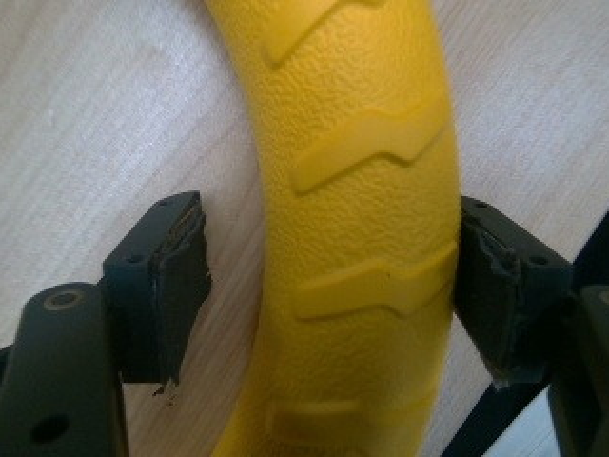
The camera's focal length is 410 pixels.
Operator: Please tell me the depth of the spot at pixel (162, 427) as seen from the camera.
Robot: 114 mm
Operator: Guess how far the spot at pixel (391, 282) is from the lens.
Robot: 76 mm
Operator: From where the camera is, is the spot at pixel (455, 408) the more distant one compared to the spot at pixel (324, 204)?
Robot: yes
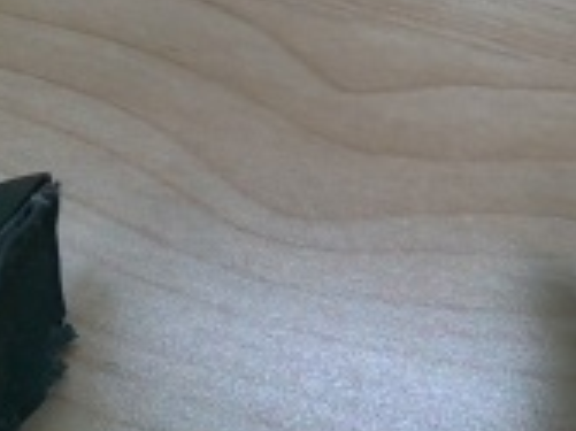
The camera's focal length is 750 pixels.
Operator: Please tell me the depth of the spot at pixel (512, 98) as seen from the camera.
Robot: 126 mm
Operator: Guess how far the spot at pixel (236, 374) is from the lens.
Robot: 105 mm
